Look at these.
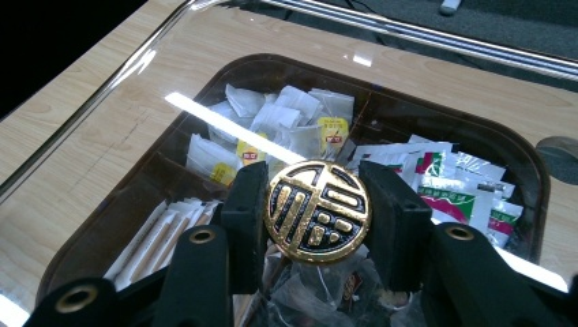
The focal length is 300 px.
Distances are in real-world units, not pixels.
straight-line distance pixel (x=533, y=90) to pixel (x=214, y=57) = 35.0 cm
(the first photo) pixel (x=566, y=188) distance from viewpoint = 24.2 cm
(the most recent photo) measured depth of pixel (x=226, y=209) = 7.4 cm
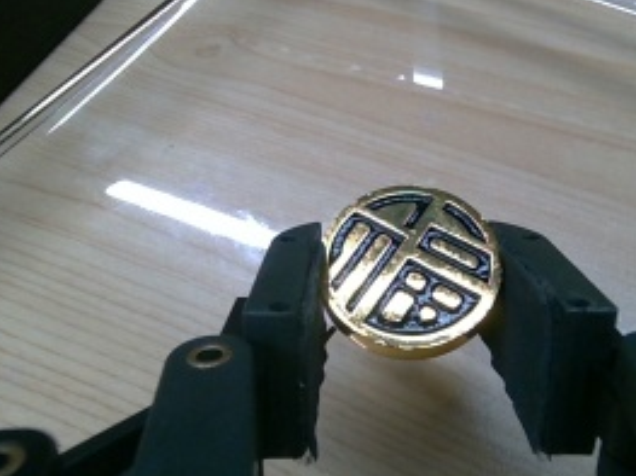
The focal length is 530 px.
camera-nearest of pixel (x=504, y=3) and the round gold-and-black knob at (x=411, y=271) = the round gold-and-black knob at (x=411, y=271)
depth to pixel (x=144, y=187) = 16.7 cm
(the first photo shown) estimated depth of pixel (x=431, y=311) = 6.9 cm
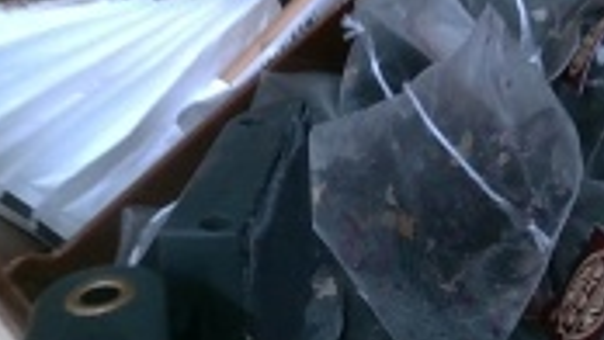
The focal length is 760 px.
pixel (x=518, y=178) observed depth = 12.8 cm
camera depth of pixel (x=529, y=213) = 12.5 cm
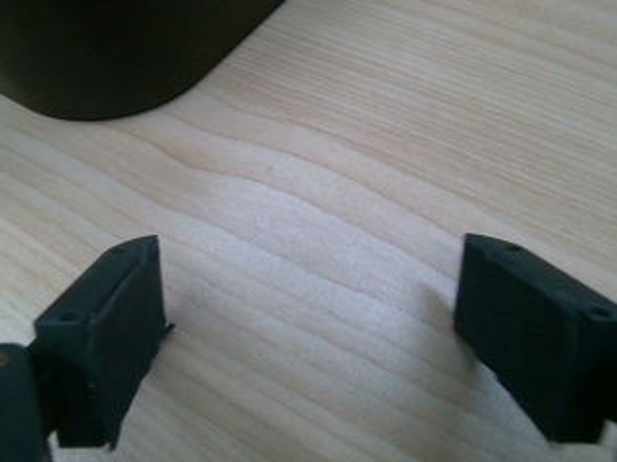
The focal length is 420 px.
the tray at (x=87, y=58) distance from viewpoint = 10.9 cm
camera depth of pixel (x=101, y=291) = 6.4 cm
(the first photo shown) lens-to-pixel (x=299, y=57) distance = 35.1 cm
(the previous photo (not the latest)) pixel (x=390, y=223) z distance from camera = 13.3 cm
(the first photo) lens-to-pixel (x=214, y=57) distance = 36.5 cm
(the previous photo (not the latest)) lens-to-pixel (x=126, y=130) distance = 14.9 cm
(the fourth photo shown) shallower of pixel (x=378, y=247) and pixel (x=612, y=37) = pixel (x=378, y=247)
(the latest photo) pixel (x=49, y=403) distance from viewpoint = 5.7 cm
